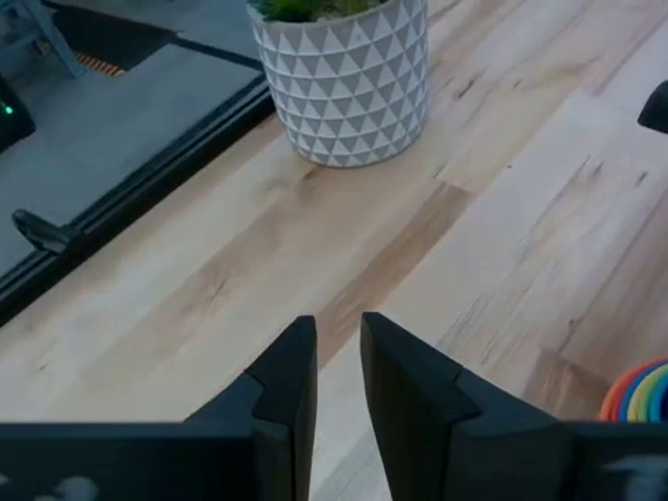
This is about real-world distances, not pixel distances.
### Can you measure pixel (183,68) to pixel (590,223)?
106.9 inches

### which one is more distant pixel (305,137) or pixel (334,398)
pixel (305,137)

### Report the depth value at pixel (636,373).
7.7 inches

### From where this photo was taken, how far away is pixel (650,110)?
8.2 inches

### How much distance separates the camera from pixel (183,68)?
101.7 inches

### For this image, determine the depth of pixel (283,99).
14.3 inches

